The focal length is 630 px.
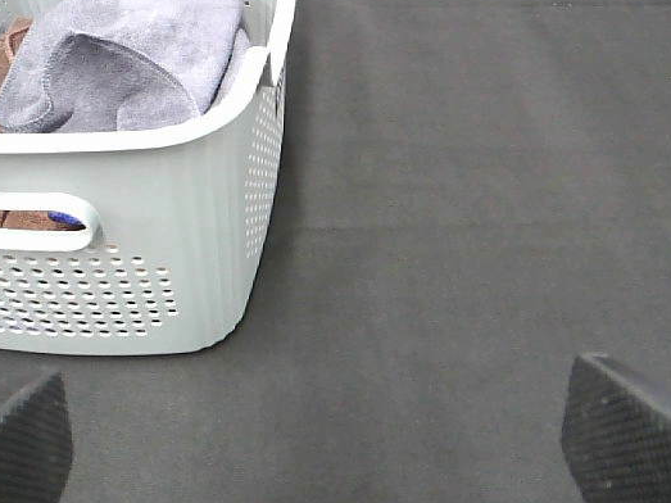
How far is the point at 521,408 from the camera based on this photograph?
0.395 metres

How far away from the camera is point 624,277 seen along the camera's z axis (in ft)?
1.511

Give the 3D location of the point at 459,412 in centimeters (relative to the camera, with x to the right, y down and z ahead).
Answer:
(7.5, 9.8, 39.0)

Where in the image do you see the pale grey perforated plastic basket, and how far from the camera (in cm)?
(135, 230), 29.0 cm

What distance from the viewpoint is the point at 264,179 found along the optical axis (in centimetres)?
39.8

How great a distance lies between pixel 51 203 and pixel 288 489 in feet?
0.658

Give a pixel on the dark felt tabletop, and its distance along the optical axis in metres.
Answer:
(483, 193), 0.507 metres

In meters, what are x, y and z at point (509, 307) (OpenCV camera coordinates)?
(0.119, 0.038, 0.440)

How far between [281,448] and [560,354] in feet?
0.620

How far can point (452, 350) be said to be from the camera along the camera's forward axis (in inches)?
16.40

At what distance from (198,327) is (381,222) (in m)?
0.174

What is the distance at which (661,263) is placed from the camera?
0.470 metres

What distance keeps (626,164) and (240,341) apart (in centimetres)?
35.1

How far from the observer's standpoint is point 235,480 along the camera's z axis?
356 millimetres

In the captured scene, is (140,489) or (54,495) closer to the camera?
(54,495)

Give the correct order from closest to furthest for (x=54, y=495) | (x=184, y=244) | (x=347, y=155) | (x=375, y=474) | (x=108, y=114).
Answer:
(x=54, y=495) → (x=184, y=244) → (x=375, y=474) → (x=108, y=114) → (x=347, y=155)

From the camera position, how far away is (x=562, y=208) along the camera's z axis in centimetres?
50.0

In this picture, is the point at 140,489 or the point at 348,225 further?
the point at 348,225

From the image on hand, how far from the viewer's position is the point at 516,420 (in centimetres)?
39.0
